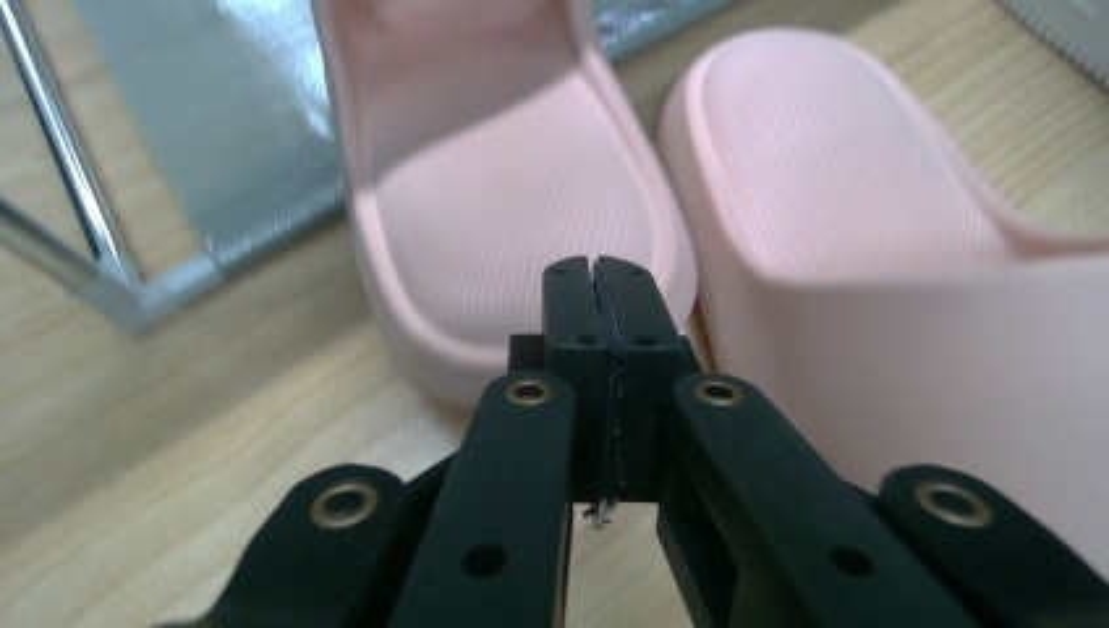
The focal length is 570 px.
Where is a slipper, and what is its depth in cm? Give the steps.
Pixel: (506, 179)
Endpoints: (351, 219), (630, 112)
Apparent span = √((630 − 351)² + (219 − 112)²) = 299 px
True span ≈ 9.2 cm
Depth = focal length × true span ÷ apparent span = 570 × 9.2 ÷ 299 = 17.5 cm
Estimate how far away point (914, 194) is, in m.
0.171
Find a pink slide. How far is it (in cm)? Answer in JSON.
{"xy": [903, 307], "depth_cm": 10.8}
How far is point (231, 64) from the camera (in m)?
0.239
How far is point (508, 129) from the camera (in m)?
0.177
